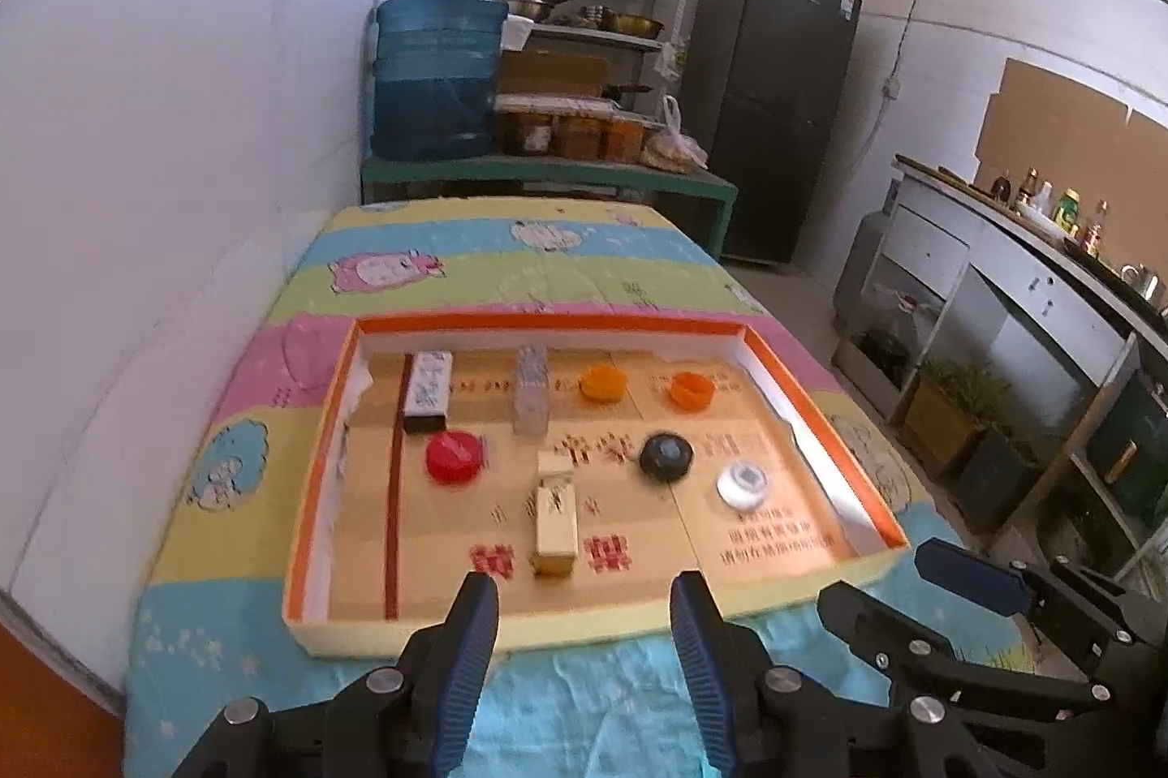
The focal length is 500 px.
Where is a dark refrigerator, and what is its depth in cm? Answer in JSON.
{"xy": [789, 51], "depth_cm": 138.5}
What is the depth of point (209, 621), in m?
0.17
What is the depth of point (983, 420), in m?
1.00
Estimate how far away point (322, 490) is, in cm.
21.9
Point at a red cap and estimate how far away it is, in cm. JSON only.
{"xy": [455, 454], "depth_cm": 24.9}
